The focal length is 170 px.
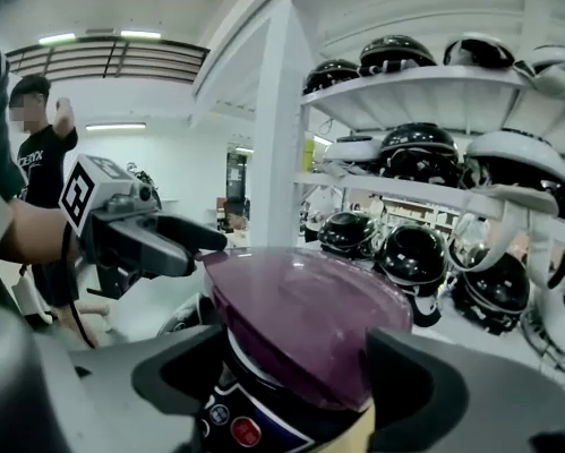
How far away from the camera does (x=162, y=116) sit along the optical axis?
3.119 metres

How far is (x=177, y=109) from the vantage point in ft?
8.475

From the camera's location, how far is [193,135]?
3630mm

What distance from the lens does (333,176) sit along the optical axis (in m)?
0.703

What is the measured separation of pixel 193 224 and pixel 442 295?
89.9cm

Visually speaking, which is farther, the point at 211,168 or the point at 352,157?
the point at 211,168

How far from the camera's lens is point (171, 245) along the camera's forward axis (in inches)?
5.20

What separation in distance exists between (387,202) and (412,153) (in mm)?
5003

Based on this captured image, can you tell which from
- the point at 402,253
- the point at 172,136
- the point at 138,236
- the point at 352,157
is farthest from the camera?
the point at 172,136

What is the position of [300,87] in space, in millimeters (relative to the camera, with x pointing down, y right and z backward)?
(-761, 87, -807)

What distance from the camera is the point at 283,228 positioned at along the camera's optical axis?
100.6cm

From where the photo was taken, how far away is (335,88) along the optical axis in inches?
25.10

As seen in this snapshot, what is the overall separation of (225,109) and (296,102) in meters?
2.687

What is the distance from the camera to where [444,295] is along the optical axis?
0.517m

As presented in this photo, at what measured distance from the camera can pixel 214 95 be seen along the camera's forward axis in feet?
6.766

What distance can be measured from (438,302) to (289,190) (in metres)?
0.889

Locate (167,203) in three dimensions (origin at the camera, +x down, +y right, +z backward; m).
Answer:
(-0.584, -2.717, -3.665)

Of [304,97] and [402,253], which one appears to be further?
[304,97]

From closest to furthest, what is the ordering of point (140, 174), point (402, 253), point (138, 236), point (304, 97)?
point (138, 236) → point (402, 253) → point (304, 97) → point (140, 174)

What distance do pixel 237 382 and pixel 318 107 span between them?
1.094 meters

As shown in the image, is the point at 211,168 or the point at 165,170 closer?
the point at 165,170

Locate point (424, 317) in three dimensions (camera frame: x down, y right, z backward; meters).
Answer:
(0.267, 0.424, -0.375)

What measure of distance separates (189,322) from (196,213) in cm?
454.6
